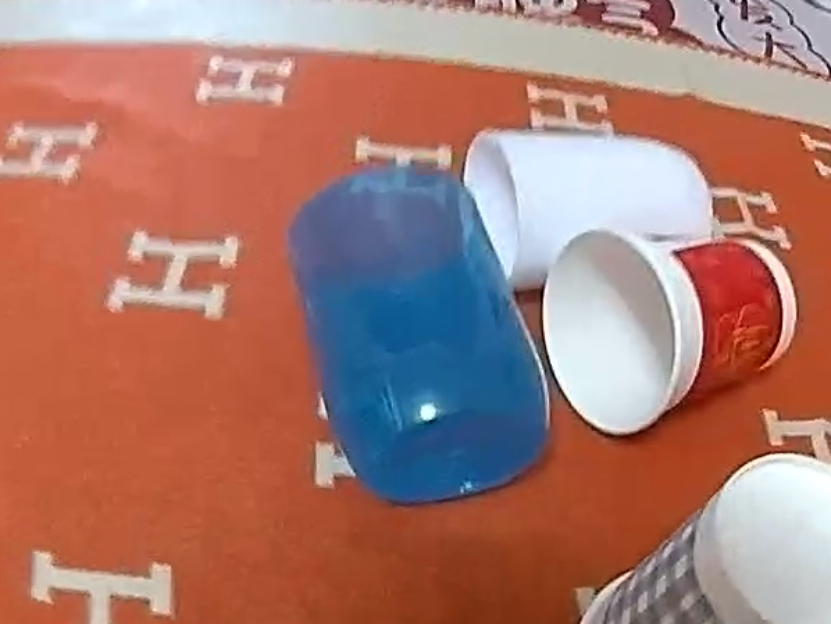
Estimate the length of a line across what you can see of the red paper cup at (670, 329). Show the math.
Real size ≈ 5.4 cm
Endpoints: (670, 246), (670, 407)
Size in the image = 407 − 246 = 161 px
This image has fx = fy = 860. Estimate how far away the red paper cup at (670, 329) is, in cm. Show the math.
Depth = focal length × real size ÷ size in the image = 860 × 5.4 ÷ 161 = 28.8 cm
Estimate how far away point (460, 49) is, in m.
0.48
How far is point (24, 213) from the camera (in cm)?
34.7
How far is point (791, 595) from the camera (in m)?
0.19
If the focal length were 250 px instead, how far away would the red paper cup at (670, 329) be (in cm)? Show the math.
Depth = focal length × real size ÷ size in the image = 250 × 5.4 ÷ 161 = 8.4 cm
